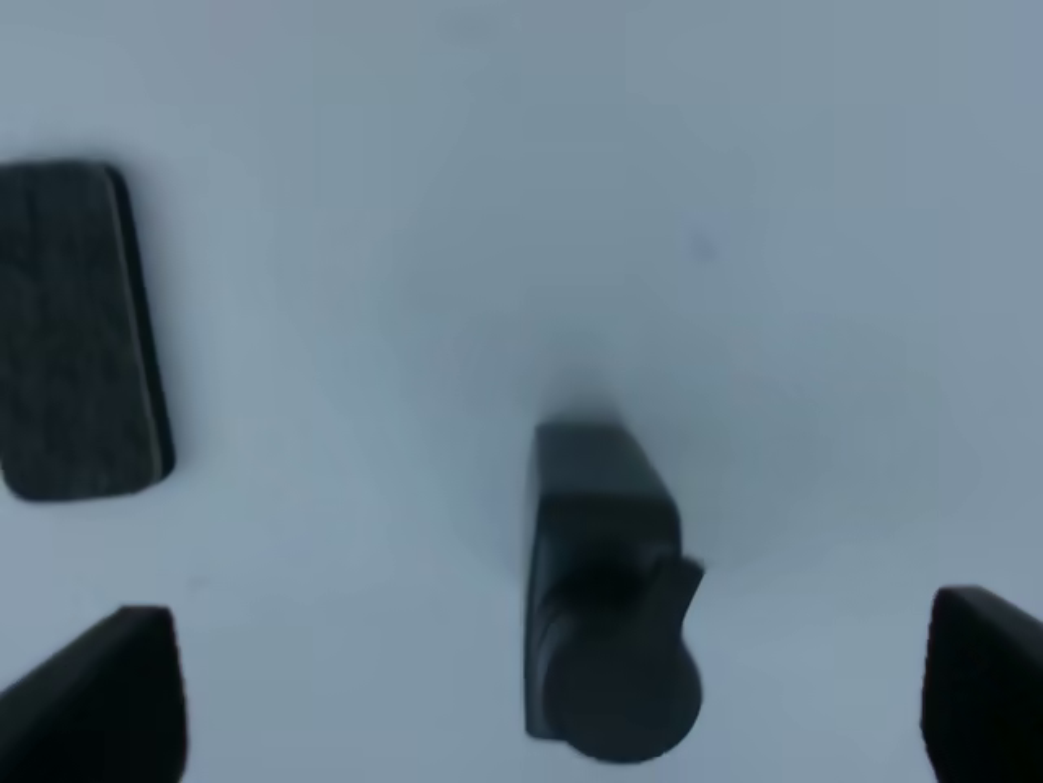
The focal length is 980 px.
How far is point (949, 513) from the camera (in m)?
0.33
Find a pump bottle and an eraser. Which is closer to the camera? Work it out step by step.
Pump bottle: at (605, 602), depth ≈ 20.1 cm
Eraser: at (74, 325), depth ≈ 30.3 cm
Comparison: 20.1 < 30.3
Closer to the camera: pump bottle
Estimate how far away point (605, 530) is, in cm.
21.0
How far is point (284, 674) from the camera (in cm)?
33.5
